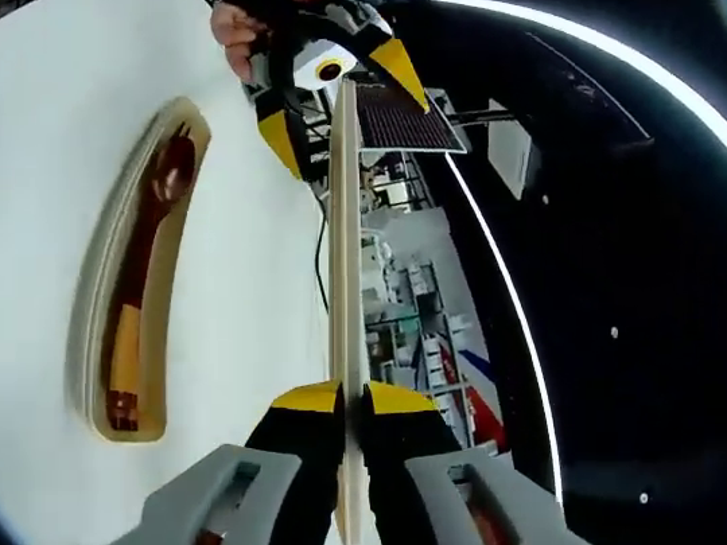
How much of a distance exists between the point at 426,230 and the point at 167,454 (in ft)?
19.394

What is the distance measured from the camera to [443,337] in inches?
192.96

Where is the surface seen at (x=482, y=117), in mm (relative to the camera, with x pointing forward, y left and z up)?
(647, -333, 420)

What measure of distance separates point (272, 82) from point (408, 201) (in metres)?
5.805

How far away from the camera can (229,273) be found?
0.812 feet

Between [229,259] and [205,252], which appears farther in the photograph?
[229,259]

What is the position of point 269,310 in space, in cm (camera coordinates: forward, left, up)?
(32.3, 11.1, -4.6)

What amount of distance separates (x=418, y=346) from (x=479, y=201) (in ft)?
8.845

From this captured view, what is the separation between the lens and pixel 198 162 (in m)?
0.188

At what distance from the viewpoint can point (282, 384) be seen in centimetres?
31.1

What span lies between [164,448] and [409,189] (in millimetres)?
6084

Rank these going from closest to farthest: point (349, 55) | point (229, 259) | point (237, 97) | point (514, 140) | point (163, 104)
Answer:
point (163, 104) < point (349, 55) < point (229, 259) < point (237, 97) < point (514, 140)

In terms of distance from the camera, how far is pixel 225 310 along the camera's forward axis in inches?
9.03

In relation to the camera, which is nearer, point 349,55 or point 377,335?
point 349,55

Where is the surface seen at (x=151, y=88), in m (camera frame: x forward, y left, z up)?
(0.138, 0.165, 0.140)

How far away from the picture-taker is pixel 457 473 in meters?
0.053

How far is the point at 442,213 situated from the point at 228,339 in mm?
6053

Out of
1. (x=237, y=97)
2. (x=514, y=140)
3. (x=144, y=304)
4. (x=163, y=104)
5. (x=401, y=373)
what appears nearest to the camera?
(x=144, y=304)

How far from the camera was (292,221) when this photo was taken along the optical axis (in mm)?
465

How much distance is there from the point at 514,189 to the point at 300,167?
3327 mm

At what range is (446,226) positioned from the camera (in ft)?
18.887

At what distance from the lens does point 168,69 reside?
0.154m

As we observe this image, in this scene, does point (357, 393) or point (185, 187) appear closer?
point (357, 393)
